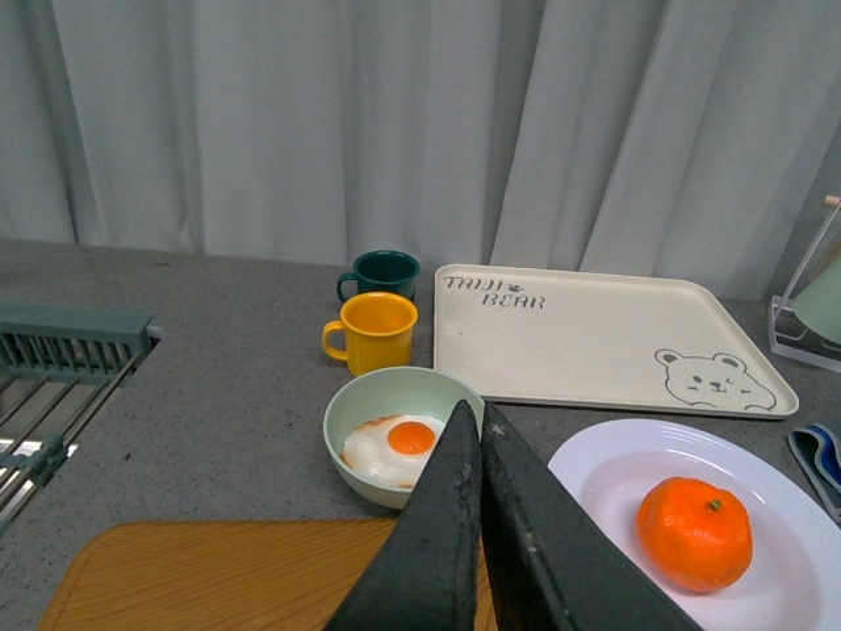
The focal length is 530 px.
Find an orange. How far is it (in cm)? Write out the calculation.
Position in the image: (693, 525)
Edge pixels: (659, 569), (734, 495)
Size in the image = √((734 - 659)² + (569 - 495)²) = 105 px
Actual size ≈ 7.4 cm
Distance = focal length × actual size / size in the image = 530 × 7.4 / 105 = 37.4 cm
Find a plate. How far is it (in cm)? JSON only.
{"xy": [614, 460], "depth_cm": 43.8}
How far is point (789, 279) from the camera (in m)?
0.703
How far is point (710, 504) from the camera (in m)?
0.355
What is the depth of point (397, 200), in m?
0.689
